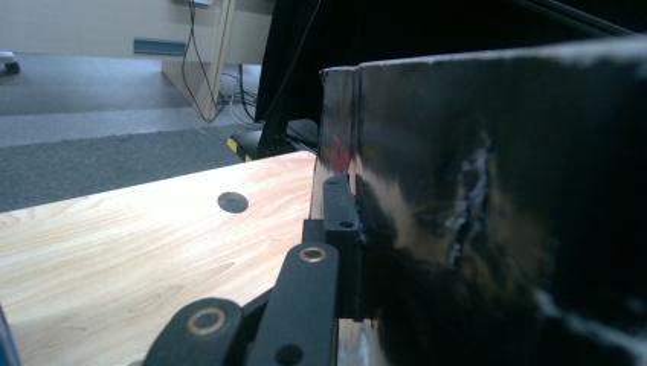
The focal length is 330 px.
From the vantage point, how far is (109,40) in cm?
127.1

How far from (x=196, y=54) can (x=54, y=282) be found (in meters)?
1.403

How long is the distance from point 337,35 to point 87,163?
1175 millimetres

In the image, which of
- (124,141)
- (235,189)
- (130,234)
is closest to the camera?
(130,234)

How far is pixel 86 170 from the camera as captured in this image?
125.1cm

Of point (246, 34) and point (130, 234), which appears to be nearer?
point (130, 234)

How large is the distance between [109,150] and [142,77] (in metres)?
0.727

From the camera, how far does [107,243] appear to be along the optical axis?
406 mm

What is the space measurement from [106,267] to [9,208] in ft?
3.202

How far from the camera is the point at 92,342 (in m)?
0.322

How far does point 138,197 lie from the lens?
47.6cm

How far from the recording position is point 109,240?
1.346 ft

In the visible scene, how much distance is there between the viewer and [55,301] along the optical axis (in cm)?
33.8

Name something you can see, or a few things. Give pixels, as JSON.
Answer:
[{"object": "glossy dark cover", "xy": [496, 212]}]

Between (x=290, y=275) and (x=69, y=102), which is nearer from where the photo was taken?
(x=290, y=275)

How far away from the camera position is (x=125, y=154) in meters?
1.385

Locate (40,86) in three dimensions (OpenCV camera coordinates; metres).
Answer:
(-1.317, -0.451, 1.524)

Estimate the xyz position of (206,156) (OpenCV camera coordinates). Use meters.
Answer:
(-0.557, -0.128, 1.567)
